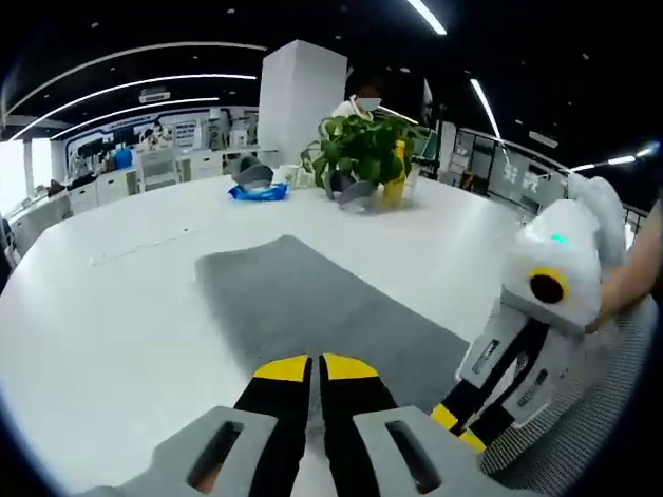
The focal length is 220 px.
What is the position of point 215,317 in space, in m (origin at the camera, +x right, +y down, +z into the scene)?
(-0.131, 0.078, 0.221)

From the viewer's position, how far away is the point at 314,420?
0.14 m

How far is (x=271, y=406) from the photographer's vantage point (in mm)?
60

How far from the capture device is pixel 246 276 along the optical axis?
0.967ft

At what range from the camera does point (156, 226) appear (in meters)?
0.41

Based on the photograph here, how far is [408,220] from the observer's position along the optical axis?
1.929 feet

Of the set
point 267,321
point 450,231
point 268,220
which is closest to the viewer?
point 267,321

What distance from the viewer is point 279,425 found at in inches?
1.98

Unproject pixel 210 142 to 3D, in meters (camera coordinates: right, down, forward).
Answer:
(-1.813, -1.618, 2.761)

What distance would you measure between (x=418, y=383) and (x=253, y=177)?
607 millimetres

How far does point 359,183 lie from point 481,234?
1.368ft

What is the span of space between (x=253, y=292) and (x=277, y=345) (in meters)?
0.09

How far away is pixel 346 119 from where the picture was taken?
0.60 meters

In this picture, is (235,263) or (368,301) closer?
(368,301)

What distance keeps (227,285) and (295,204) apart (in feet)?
1.24

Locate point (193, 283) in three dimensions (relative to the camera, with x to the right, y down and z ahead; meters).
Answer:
(-0.191, 0.048, 0.265)

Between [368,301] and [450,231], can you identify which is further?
[450,231]

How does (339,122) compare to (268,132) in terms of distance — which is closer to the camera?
(339,122)

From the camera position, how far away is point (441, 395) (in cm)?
15.9

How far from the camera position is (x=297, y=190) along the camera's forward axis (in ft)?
2.45

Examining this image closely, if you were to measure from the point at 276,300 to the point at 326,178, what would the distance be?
0.49m

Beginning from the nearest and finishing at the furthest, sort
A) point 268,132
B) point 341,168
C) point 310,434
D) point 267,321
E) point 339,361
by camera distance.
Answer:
1. point 339,361
2. point 310,434
3. point 267,321
4. point 341,168
5. point 268,132

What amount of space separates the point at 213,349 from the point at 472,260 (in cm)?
49.1
